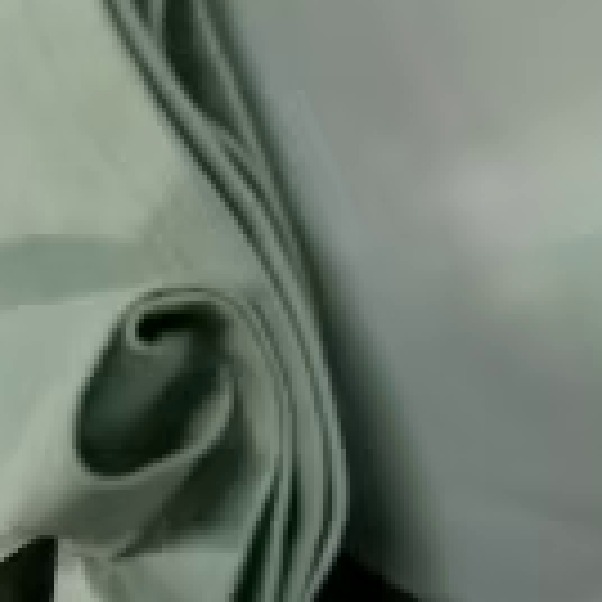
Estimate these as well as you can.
(1) Say the depth of point (496, 478). (in centimetres) Answer in JSON.
Solution: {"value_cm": 13.7}
(2) Say the depth of point (505, 482). (in centimetres) Answer in JSON.
Solution: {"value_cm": 13.7}
(3) Say the depth of point (473, 393). (in centimetres) Answer in JSON.
Solution: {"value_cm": 13.4}
(4) Say the depth of point (532, 523). (in centimetres) Answer in JSON.
Solution: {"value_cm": 13.7}
(5) Say the depth of point (568, 339). (in centimetres) Answer in JSON.
Solution: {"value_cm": 12.4}
(6) Say the depth of point (541, 554). (in centimetres) Answer in JSON.
Solution: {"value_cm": 13.8}
(7) the depth at point (496, 56), in centimetres? Answer in JSON.
Solution: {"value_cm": 11.6}
(8) Estimate the distance that separates point (568, 339) and point (496, 478). (in centimetres) Answer in JSON.
Solution: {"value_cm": 2.3}
